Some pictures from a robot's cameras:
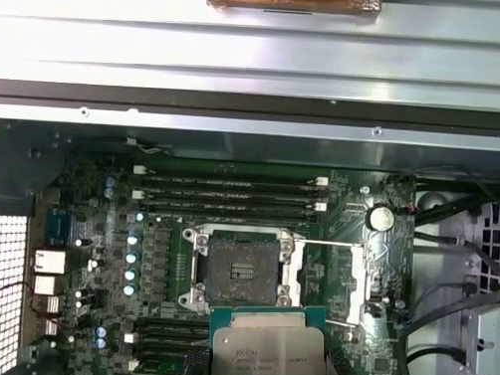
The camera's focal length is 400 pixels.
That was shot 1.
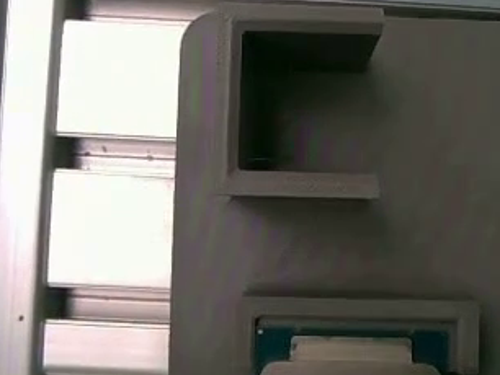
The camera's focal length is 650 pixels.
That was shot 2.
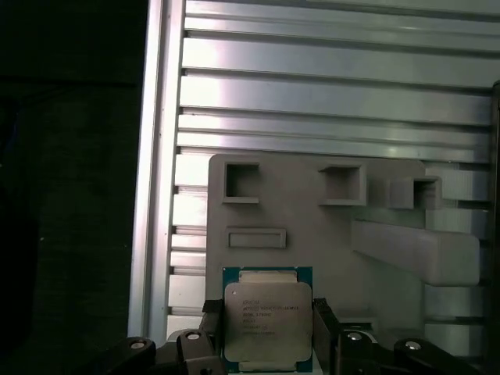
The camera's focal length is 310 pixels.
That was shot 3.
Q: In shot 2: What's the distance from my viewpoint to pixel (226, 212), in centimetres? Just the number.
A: 17
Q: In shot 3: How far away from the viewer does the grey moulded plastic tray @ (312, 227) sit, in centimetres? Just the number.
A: 31
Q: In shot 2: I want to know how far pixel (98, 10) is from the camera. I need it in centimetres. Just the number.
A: 18
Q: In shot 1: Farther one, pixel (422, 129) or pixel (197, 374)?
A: pixel (422, 129)
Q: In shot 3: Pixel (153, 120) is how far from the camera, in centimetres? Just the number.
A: 31
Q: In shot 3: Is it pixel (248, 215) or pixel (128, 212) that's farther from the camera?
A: pixel (128, 212)
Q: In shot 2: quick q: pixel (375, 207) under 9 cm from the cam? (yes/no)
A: No
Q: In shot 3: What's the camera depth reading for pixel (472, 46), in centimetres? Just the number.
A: 32
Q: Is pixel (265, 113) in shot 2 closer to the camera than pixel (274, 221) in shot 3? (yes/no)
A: Yes
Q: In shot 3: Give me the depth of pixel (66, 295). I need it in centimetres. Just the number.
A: 111
